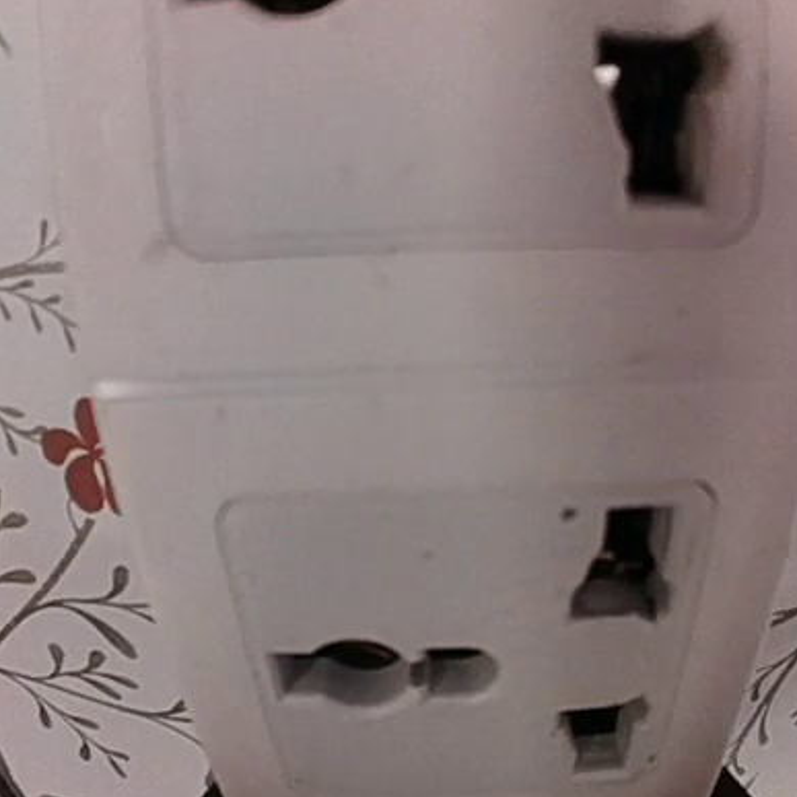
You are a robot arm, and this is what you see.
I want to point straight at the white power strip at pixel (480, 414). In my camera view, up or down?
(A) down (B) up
B
